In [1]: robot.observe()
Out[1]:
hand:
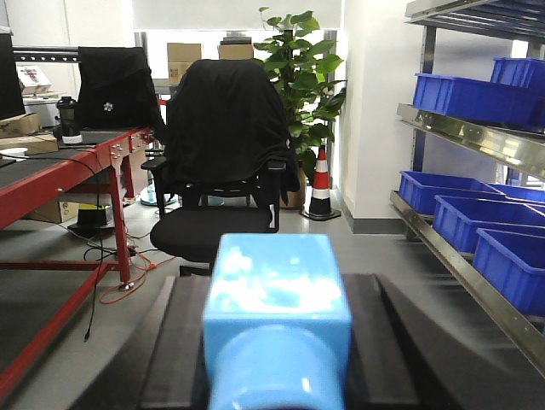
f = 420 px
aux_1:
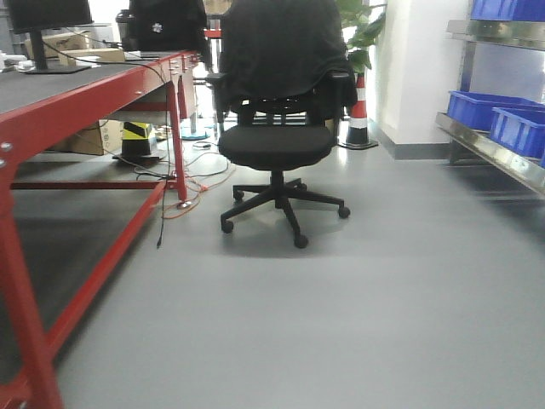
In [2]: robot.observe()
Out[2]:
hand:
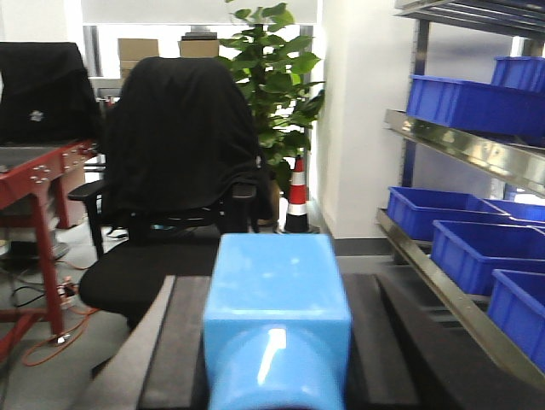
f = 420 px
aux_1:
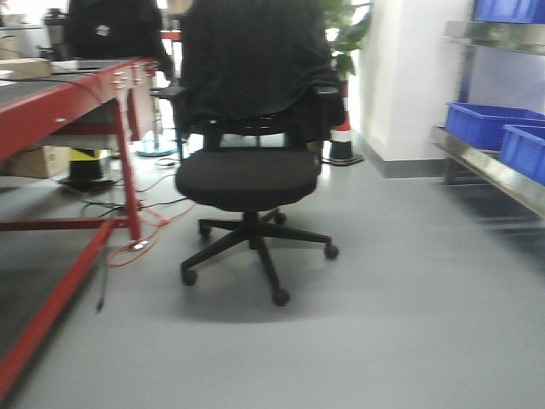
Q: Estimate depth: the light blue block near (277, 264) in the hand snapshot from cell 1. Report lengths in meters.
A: It's 0.09m away.
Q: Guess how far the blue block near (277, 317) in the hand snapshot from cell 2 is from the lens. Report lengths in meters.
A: 0.08m from the camera.
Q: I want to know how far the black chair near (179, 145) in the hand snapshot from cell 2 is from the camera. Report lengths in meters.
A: It's roughly 1.63m from the lens.
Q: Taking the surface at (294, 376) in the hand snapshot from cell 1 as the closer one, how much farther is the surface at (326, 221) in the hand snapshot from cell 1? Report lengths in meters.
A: 2.96m farther.
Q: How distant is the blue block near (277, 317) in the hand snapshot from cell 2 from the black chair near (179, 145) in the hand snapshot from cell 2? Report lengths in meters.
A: Looks like 1.61m.
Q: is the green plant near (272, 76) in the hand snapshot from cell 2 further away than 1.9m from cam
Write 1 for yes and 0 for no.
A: 1
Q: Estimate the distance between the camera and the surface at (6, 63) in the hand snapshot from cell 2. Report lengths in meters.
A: The camera is 1.72m from the surface at (6, 63) in the hand snapshot from cell 2.
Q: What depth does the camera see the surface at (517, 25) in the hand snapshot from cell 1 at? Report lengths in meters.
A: Close to 2.19m.
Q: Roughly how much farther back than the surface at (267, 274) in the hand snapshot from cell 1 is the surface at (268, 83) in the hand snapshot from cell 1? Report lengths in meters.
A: About 1.92m further away.
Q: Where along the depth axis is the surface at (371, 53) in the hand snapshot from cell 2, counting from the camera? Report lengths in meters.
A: Depth: 2.14m.
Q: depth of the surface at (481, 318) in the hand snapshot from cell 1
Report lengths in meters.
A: That's 1.94m.
